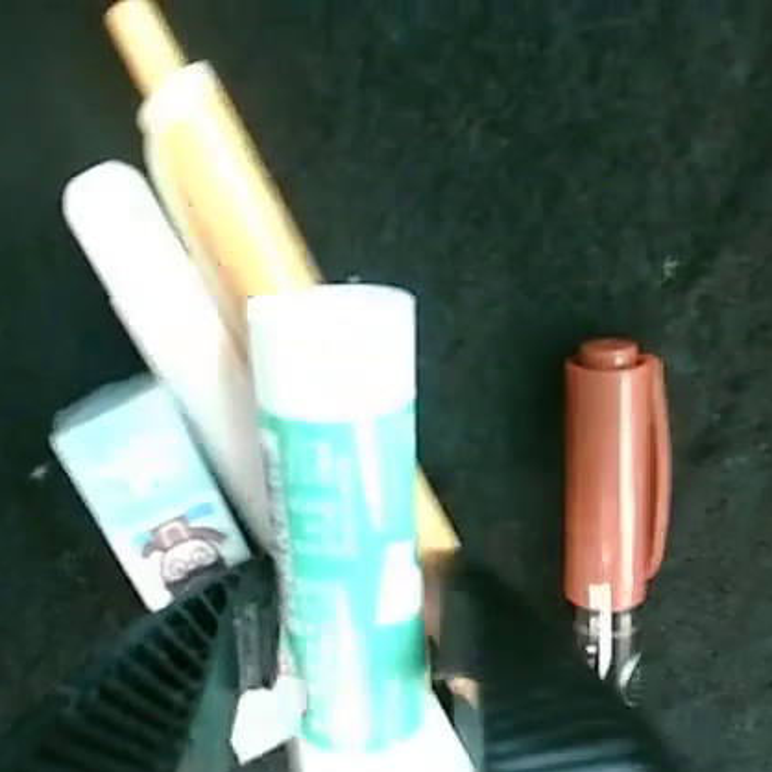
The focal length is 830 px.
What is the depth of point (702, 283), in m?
0.128
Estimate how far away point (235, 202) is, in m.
0.117
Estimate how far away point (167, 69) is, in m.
0.113
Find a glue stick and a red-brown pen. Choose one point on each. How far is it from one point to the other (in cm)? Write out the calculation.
Glue stick: pixel (333, 361), depth ≈ 10.7 cm
Red-brown pen: pixel (615, 401), depth ≈ 12.4 cm
Gap in the image plane ≈ 4.2 cm
Depth gap = 12.4 - 10.7 = 1.7 cm
Distance = √(gap in the image plane² + depth gap²) = √(4.2² + 1.7²) = 4.5 cm
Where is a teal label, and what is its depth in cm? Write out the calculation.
Location: (337, 475)
Opposite edges: (282, 585), (419, 576)
Apparent size = √((419 - 282)² + (585 - 576)²) = 137 px
Physical size ≈ 2.0 cm
Distance = focal length × physical size / apparent size = 830 × 2.0 / 137 = 12.1 cm
